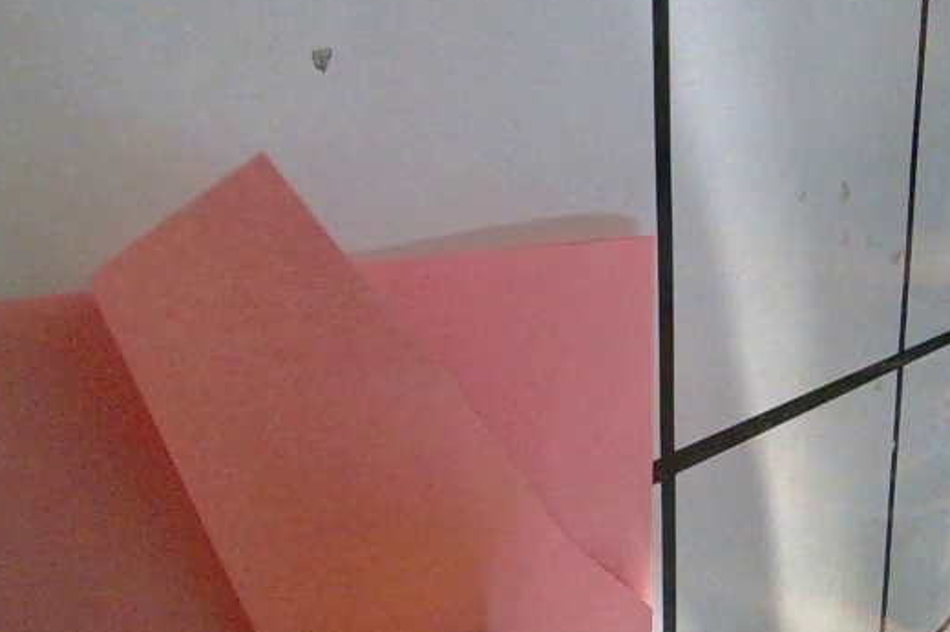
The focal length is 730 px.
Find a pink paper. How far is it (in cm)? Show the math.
Location: (369, 519)
Edges: (238, 592), (463, 400)
Apparent size = √((463 − 238)² + (592 − 400)²) = 296 px
True size ≈ 3.1 cm
Distance from the camera = focal length × true size / apparent size = 730 × 3.1 / 296 = 7.6 cm
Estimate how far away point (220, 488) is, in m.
0.07
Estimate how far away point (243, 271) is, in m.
0.06
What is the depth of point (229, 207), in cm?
6.4
